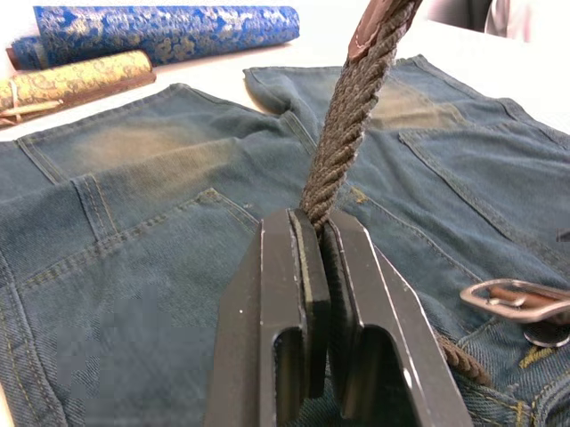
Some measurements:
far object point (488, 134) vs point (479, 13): Point (479, 13)
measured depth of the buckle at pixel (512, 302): 0.180m
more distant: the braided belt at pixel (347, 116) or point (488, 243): Point (488, 243)
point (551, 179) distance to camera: 0.292m
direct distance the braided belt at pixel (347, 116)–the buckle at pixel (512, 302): 0.157m
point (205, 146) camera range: 0.324m
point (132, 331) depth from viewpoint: 0.185m
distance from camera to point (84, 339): 0.181m
